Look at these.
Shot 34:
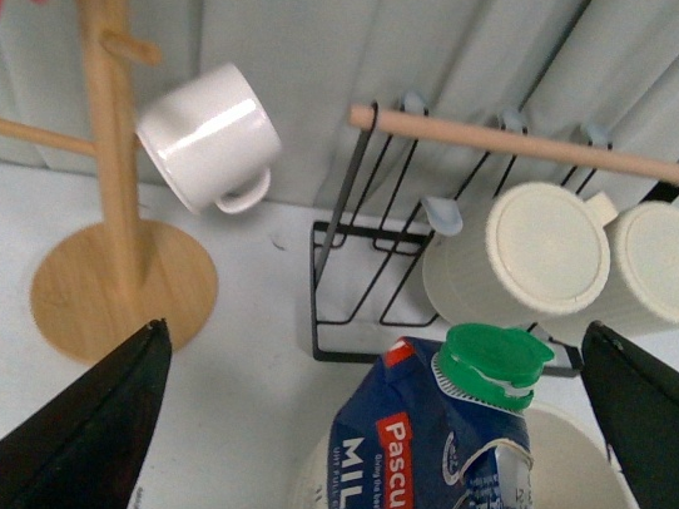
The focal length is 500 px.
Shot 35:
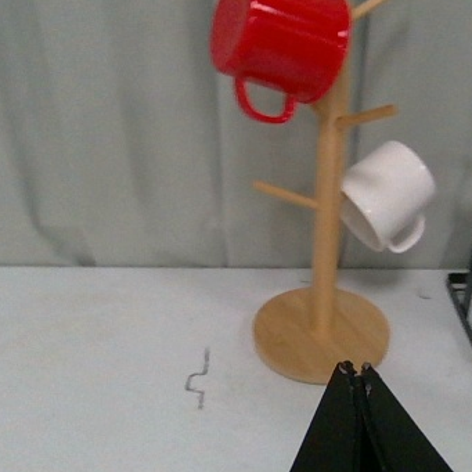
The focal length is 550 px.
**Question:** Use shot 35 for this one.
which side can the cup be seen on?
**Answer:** right

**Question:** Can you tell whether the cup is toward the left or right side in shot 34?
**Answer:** left

